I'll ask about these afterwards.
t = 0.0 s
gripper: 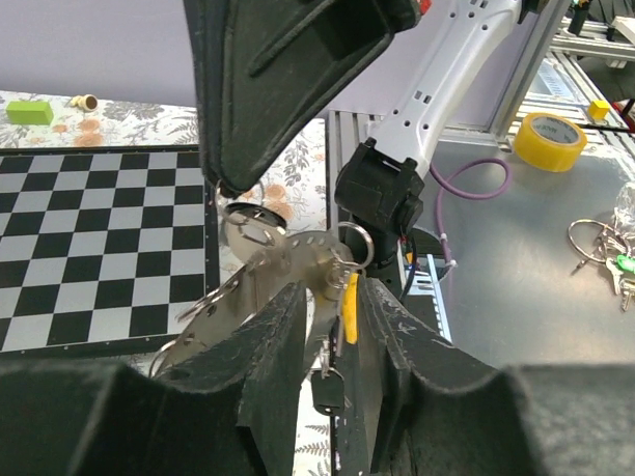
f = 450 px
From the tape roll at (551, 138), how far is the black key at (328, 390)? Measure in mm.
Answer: 560 mm or so.
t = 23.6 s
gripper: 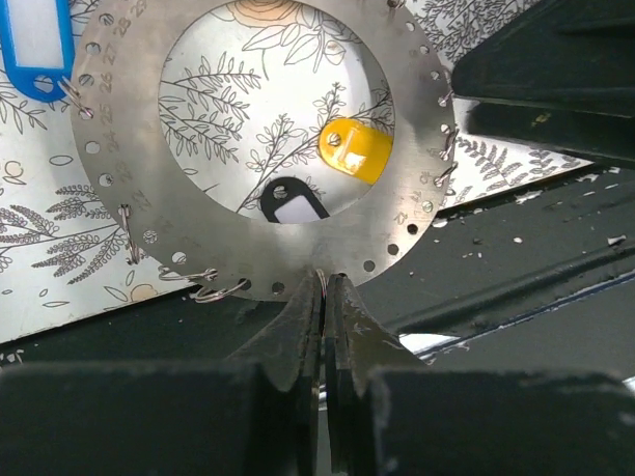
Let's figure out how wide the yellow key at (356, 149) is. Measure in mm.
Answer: Maybe 31 mm.
